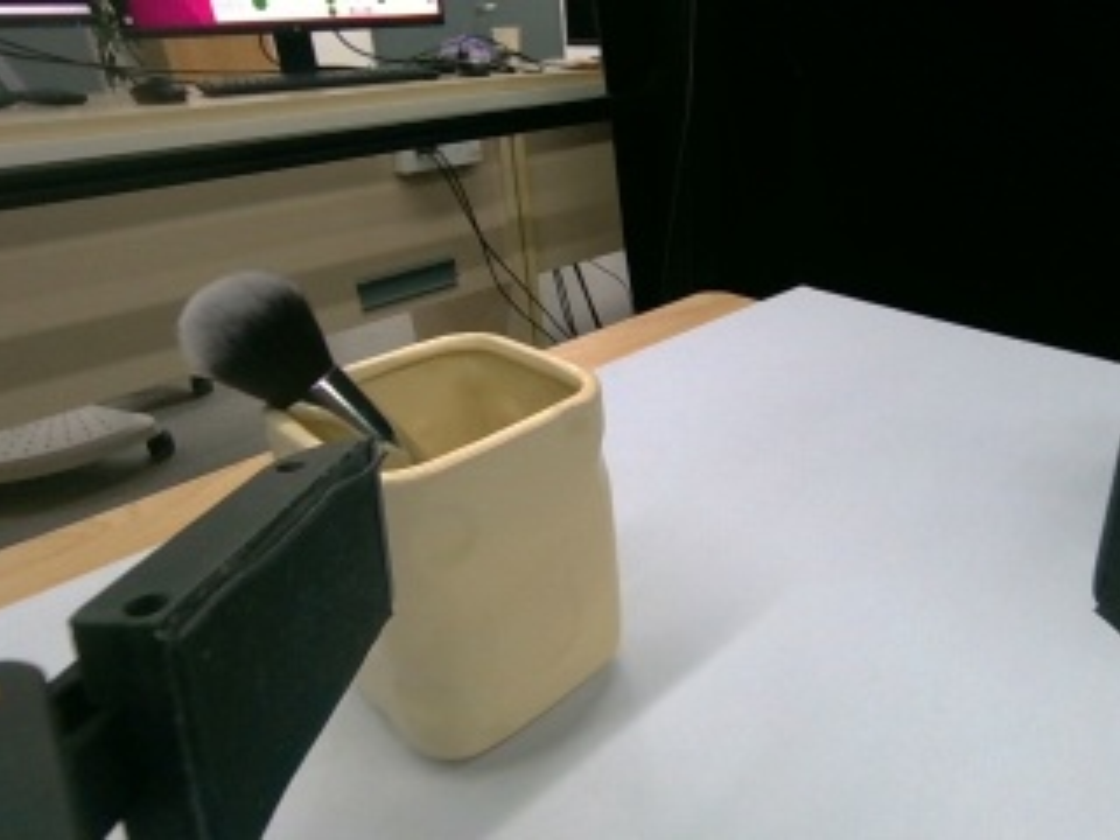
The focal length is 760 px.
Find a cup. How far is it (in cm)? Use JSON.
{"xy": [474, 540], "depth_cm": 20.2}
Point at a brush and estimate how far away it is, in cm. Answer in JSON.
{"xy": [278, 351], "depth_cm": 21.2}
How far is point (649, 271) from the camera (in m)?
1.521
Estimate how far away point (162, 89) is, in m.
1.224
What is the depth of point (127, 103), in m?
1.218
